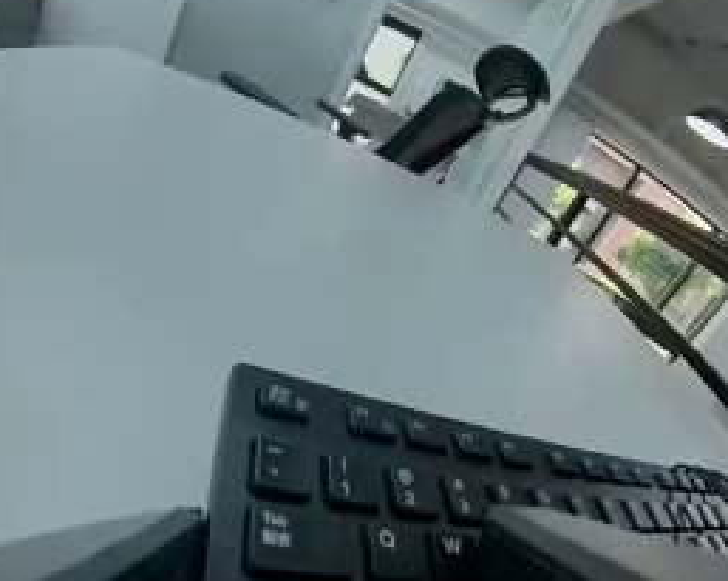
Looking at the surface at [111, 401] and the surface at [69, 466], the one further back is the surface at [111, 401].
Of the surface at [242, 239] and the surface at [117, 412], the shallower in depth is the surface at [117, 412].
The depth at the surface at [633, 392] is 0.36 meters.
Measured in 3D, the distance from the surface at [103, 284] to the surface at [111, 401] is 0.06 meters.
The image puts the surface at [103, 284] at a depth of 0.17 meters.
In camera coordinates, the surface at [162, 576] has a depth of 0.07 meters.
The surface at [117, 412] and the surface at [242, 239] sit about 0.15 meters from each other.
